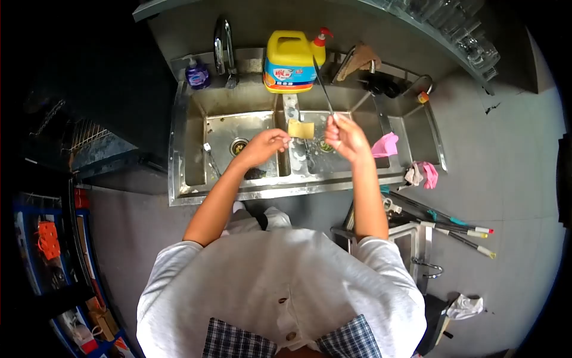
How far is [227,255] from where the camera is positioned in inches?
11.93

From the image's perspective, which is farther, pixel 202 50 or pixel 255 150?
pixel 202 50

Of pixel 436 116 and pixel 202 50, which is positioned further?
pixel 436 116

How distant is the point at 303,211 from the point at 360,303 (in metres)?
1.29

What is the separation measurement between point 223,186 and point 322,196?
112.1cm

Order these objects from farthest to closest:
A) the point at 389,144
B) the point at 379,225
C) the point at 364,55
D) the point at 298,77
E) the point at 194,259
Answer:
1. the point at 389,144
2. the point at 298,77
3. the point at 364,55
4. the point at 379,225
5. the point at 194,259

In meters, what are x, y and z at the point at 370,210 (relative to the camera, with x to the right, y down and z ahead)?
(0.181, 0.066, 0.392)

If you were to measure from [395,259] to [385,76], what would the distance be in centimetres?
99.0

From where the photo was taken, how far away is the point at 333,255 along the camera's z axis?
1.145 ft

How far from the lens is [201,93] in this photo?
68.8 centimetres

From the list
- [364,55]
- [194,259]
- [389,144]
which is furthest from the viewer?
[389,144]

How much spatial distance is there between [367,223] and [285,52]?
1.828 ft

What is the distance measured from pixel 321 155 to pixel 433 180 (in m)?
0.69

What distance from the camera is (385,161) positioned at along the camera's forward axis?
0.78m

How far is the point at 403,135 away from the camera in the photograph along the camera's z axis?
1.14 meters

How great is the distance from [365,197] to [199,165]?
0.70m

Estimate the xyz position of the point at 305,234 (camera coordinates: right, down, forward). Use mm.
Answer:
(36, 140, 472)

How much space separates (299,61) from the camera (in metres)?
0.52

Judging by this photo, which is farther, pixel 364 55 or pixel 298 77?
pixel 298 77

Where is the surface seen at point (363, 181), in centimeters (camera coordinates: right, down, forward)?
(16.1, -0.1, 39.3)

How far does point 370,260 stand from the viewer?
31.0cm

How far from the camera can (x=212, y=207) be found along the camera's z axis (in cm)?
36.0

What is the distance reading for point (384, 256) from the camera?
12.06 inches
